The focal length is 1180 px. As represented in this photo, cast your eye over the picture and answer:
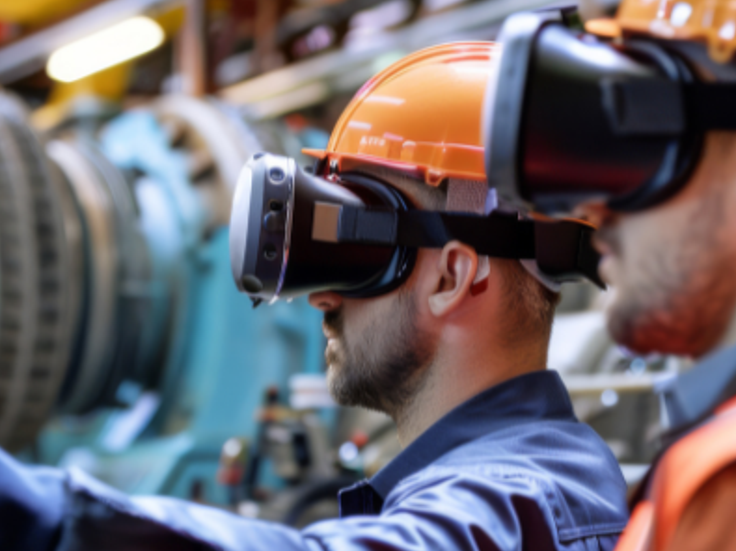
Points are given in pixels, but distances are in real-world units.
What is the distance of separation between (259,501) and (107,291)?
102cm

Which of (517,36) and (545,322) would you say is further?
(545,322)

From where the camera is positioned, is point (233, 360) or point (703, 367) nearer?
point (703, 367)

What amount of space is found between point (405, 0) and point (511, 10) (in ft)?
8.76

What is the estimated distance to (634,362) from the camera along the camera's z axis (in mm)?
3238

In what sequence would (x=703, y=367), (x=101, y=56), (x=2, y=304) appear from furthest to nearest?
(x=101, y=56), (x=2, y=304), (x=703, y=367)

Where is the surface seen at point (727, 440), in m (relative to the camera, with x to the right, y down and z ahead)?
(0.20, 0.09, 0.68)

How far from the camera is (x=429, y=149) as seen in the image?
139 centimetres

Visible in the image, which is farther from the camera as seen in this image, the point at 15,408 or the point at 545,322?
the point at 15,408

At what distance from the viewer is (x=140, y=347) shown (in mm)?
4047

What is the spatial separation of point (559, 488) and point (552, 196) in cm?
38

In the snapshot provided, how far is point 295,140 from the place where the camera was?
4483 mm

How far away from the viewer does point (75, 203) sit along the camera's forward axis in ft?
13.1

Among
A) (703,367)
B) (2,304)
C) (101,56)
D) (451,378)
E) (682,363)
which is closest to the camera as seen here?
(703,367)

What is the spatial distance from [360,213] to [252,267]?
14 cm

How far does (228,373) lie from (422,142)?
2.62 meters

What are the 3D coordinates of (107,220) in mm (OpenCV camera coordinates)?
(-894, -189, 4001)

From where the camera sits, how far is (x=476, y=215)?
1365 millimetres

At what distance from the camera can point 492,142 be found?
894 mm

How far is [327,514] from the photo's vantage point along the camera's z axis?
3036mm

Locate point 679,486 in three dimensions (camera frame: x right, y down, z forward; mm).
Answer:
(181, 124, 695)

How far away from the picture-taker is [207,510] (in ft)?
2.78

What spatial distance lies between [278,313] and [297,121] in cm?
137
